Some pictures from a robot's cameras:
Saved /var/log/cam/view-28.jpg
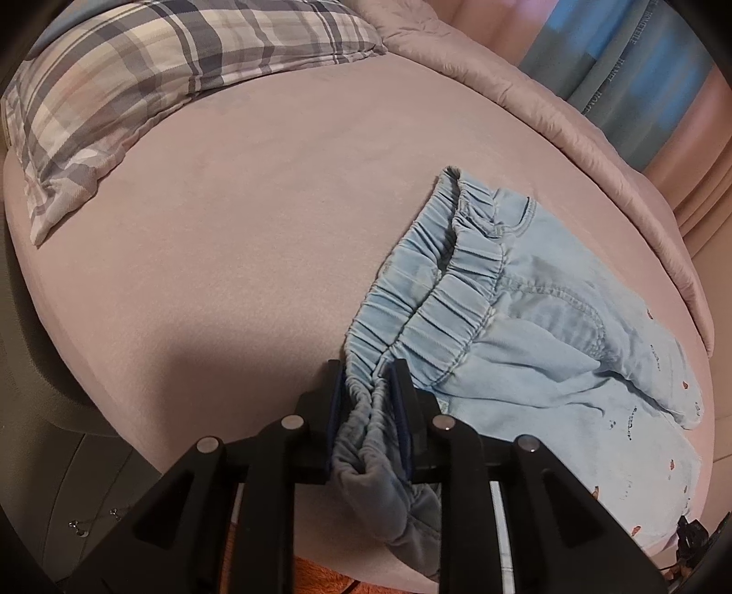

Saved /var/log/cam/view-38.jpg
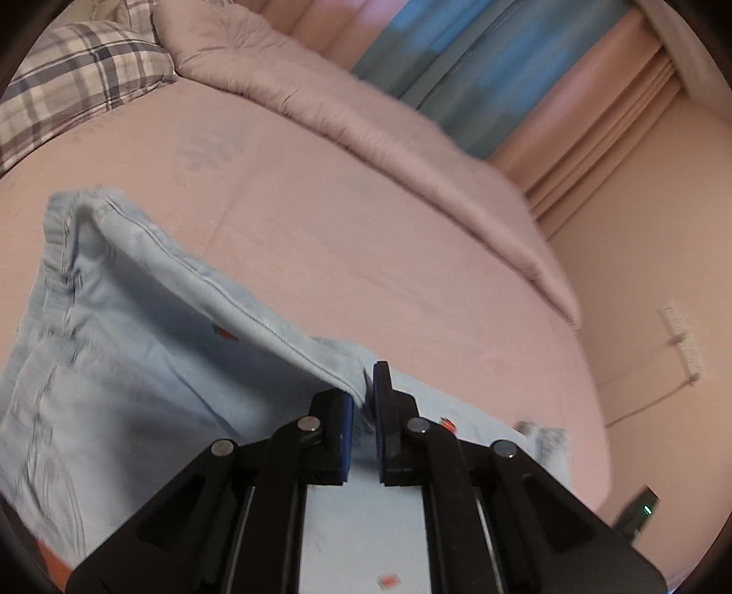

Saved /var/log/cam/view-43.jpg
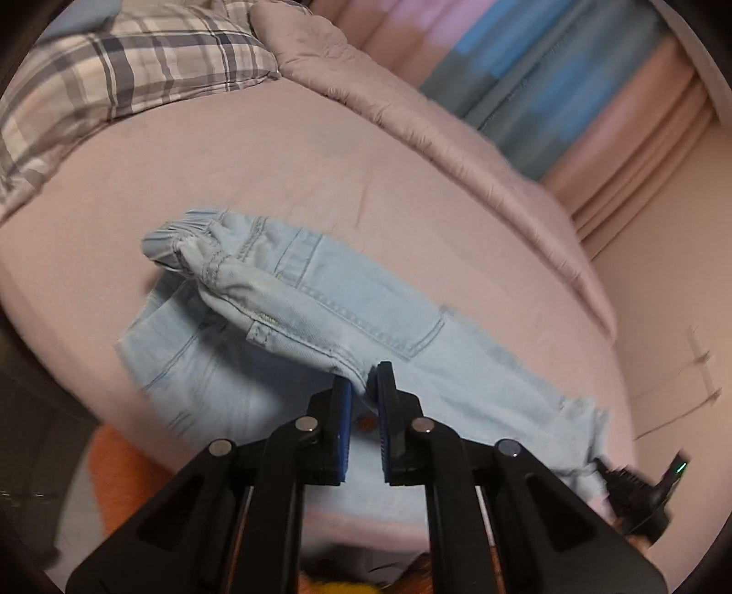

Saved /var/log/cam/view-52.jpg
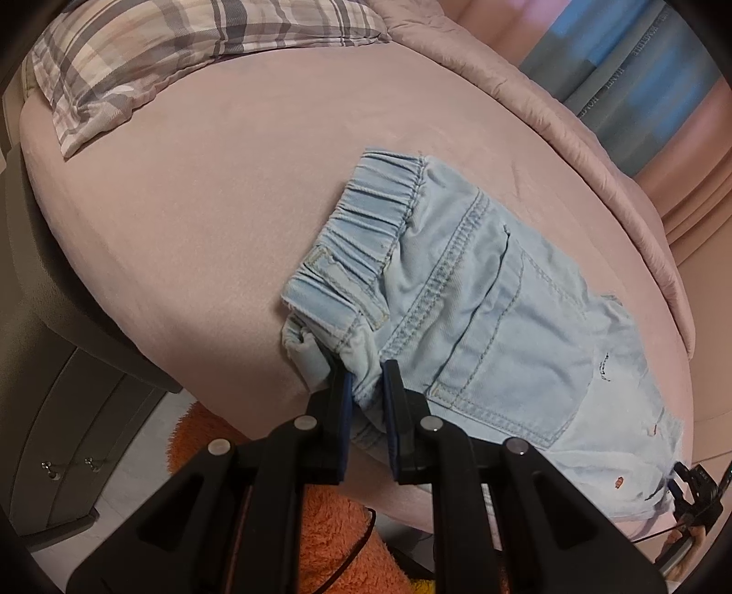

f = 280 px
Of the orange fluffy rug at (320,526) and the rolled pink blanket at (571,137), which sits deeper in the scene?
rolled pink blanket

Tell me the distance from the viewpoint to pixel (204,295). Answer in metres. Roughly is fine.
0.11

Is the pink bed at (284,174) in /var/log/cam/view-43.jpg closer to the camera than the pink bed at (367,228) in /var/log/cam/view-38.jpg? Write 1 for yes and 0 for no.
1

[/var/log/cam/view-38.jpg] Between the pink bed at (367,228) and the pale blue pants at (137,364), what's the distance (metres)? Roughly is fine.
0.36

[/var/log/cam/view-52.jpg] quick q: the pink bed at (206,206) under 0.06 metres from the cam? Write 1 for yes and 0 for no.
0

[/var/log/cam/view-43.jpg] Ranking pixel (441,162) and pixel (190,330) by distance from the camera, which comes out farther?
pixel (441,162)

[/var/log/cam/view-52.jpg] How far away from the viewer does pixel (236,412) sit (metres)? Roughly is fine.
0.11

